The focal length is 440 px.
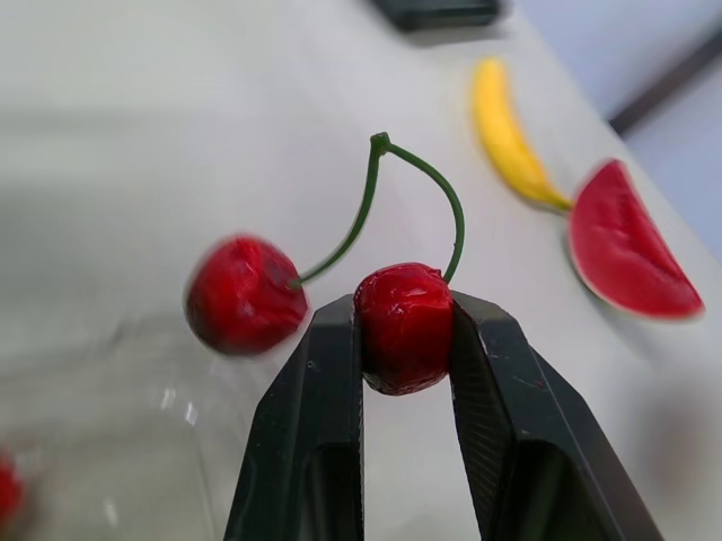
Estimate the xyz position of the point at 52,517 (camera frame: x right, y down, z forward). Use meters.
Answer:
(-0.125, 0.098, 0.176)

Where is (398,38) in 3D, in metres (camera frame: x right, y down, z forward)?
(0.035, -0.230, 0.427)

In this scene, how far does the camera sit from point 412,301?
3.30 inches

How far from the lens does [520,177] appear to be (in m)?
0.39

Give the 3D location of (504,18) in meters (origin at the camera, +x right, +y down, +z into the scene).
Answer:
(0.176, -0.318, 0.542)

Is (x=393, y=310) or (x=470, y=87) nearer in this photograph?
(x=393, y=310)

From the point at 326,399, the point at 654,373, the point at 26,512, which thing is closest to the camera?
the point at 326,399

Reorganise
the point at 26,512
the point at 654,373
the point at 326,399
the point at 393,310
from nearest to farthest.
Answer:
the point at 326,399 → the point at 393,310 → the point at 26,512 → the point at 654,373

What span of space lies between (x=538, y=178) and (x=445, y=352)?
13.55 inches

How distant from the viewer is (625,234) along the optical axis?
354mm

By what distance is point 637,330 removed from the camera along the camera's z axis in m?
0.37

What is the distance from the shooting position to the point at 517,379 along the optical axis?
6.4cm

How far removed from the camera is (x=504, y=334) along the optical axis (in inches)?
2.86

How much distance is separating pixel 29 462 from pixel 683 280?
1.369ft

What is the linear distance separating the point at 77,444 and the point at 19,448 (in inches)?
0.80

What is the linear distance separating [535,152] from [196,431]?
379 mm

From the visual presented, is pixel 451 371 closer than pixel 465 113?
Yes

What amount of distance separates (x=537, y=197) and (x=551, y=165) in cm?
5.7

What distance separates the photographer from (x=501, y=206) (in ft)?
1.22

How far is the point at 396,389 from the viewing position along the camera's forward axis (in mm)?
90

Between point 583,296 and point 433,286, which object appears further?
point 583,296

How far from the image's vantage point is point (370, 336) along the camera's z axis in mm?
85
